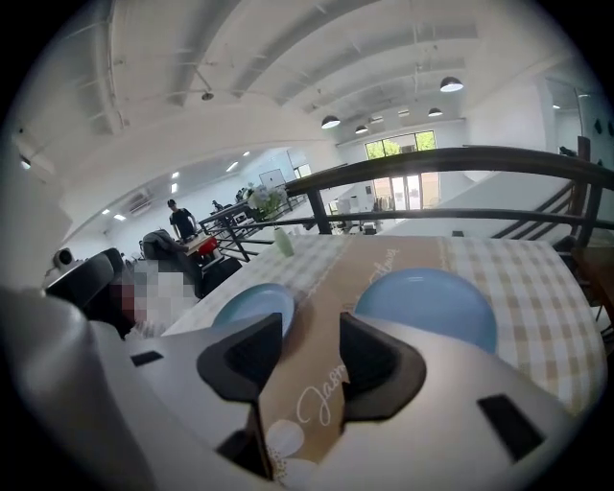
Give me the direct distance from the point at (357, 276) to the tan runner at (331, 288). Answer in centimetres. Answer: 8 cm
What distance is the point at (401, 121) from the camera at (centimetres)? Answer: 409 cm
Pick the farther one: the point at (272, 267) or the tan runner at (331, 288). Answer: the point at (272, 267)
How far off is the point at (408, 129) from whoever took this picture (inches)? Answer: 166 in
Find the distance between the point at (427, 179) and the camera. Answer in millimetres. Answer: 5578 mm
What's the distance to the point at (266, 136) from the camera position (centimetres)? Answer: 339 cm
